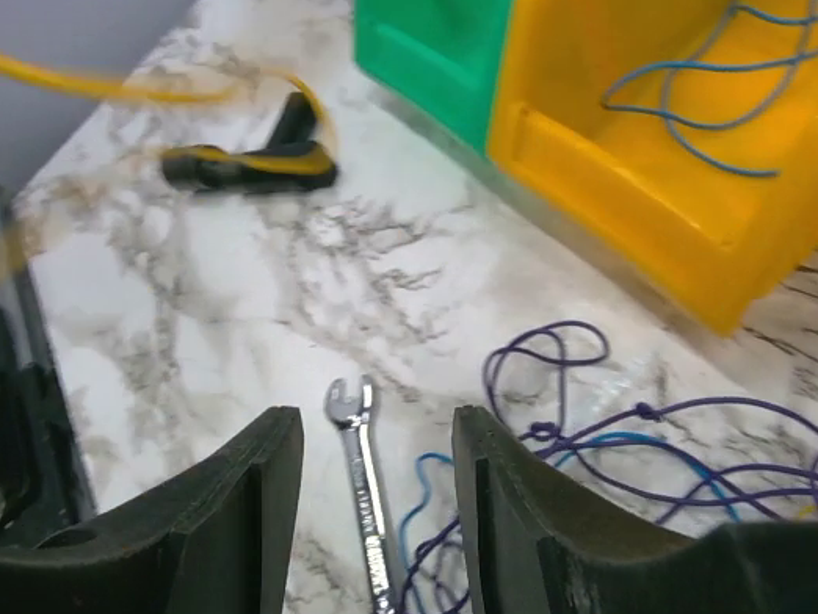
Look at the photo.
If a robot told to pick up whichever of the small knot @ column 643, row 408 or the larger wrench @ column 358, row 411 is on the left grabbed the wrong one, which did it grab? the small knot
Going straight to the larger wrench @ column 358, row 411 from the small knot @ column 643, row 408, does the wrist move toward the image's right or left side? left
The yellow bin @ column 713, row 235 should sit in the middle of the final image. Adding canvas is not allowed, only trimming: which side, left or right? left
